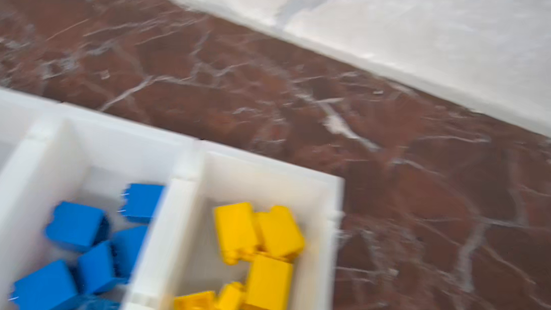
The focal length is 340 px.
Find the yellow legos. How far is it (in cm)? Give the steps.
Location: (258, 283)
Endpoints: (246, 281), (289, 290)
Apparent size = sqrt((289 - 246)^2 + (290 - 281)^2) = 44 px
Physical size: about 3.6 cm
Distance = focal length * physical size / apparent size = 340 * 3.6 / 44 = 27.8 cm
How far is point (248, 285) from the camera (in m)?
0.274
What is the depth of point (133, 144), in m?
0.291
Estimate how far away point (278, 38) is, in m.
0.464
